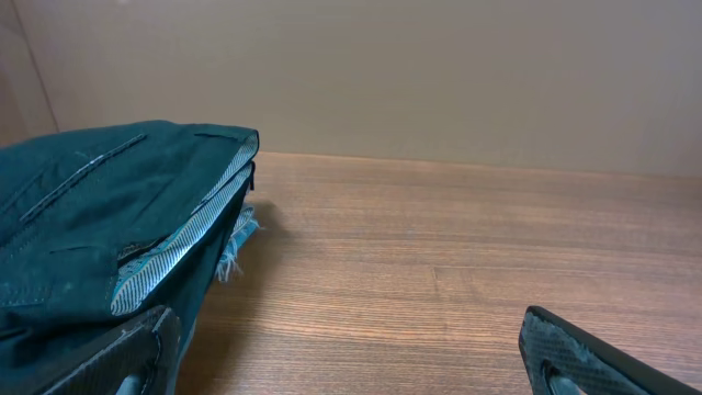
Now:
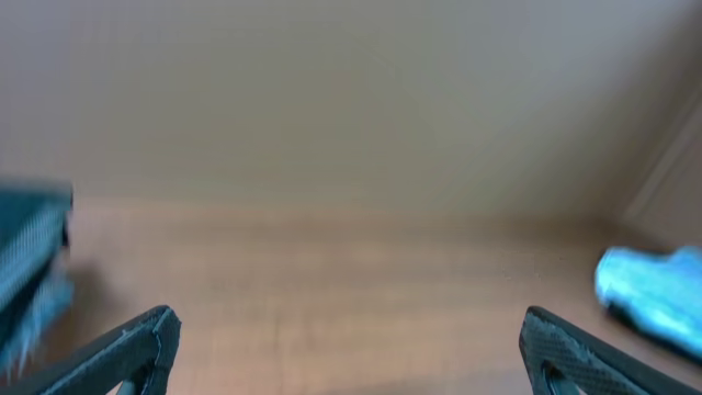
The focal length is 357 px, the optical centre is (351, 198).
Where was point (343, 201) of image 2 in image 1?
[502, 158]
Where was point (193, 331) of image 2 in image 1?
[356, 273]
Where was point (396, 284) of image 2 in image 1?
[570, 251]
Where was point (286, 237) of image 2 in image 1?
[440, 193]
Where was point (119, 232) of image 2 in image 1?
[288, 180]
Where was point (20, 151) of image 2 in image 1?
[216, 111]
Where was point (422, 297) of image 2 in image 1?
[607, 269]
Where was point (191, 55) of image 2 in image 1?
[351, 6]
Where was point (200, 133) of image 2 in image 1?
[357, 87]
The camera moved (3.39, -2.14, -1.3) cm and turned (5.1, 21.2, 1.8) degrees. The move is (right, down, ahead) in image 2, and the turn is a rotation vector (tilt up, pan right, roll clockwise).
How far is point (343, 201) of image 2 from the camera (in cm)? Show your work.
Match in image 1: (502, 158)
Lens distortion: small
With the camera's turn undone = (502, 158) rotated by (-5.1, -21.2, -1.8) degrees = (361, 190)
Parallax in x = 361 - 343 = 18 px
Pixels from centre = 361 - 351 = 10 px
Depth = (focal length * move right - pixels from centre * move ahead) / parallax = (357 * 3.39 - 10 * (-1.3)) / 18 = (1210.23 - (-13)) / 18 = 1223.23 / 18 = 68.0 cm
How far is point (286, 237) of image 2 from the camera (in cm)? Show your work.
Match in image 1: (440, 193)
Lens distortion: small
With the camera's turn undone = (440, 193) rotated by (-5.1, -21.2, -1.8) degrees = (306, 224)
Parallax in x = 306 - 286 = 20 px
Pixels from centre = 306 - 351 = -45 px
Depth = (focal length * move right - pixels from centre * move ahead) / parallax = (357 * 3.39 - (-45) * (-1.3)) / 20 = (1210.23 - 58.5) / 20 = 1151.73 / 20 = 57.6 cm
